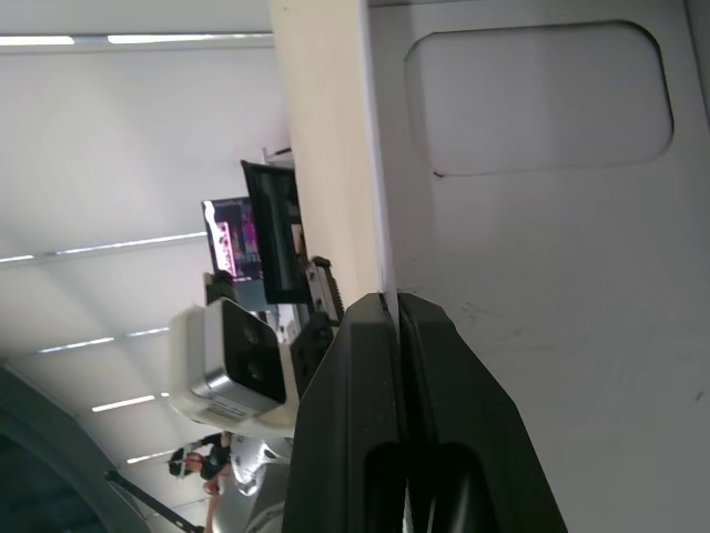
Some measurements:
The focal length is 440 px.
* **distance camera to point column 533, row 375:** 111mm.
* **range to point column 436, row 78:** 119mm.
* **point column 615, row 30 z distance from camera:** 122mm.
* **point-to-point distance point column 437, row 263–point column 615, row 30:** 85mm.
* **point-to-point distance point column 569, row 389–point column 533, row 375:** 10mm.
* **point column 610, row 56 observed depth:** 122mm.
